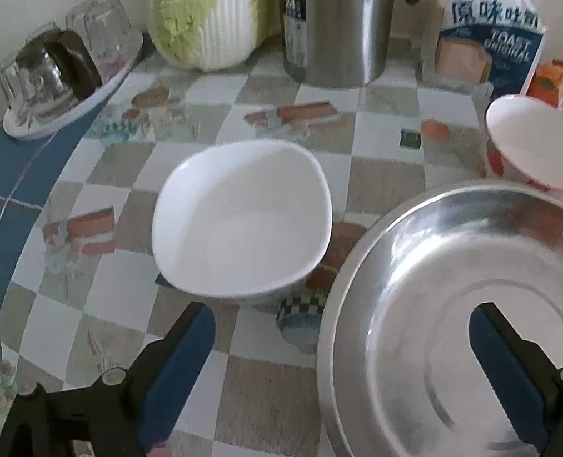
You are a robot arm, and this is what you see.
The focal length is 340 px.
Find the depth of the squarish white bowl. Use millimetres. Write "absent" for anything that's not in the picture.
approximately 272 mm
How far does the camera sit from point 102,76? Use millimetres.
approximately 404 mm
How much extra distance from the camera does point 102,136 have compared with point 386,363? Use millimetres.
approximately 172 mm
In terms of distance from the camera, does the checked tablecloth at 380,176 exceed point 154,301? Yes or no? Write "absent" for anything that's not in the picture.
yes
